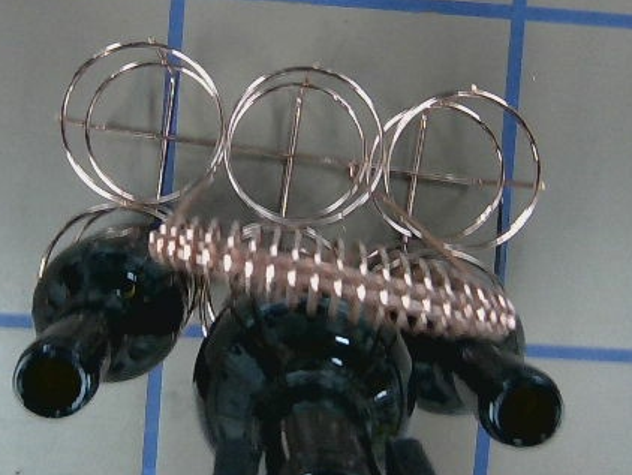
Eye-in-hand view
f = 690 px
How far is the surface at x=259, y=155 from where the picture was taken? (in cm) 47.8cm
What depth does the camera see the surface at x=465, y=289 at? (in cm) 21.1cm
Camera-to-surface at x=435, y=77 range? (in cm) 48.7cm
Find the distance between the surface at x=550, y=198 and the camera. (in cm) 50.2cm
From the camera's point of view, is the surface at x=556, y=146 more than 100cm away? no
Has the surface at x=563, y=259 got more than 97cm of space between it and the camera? no
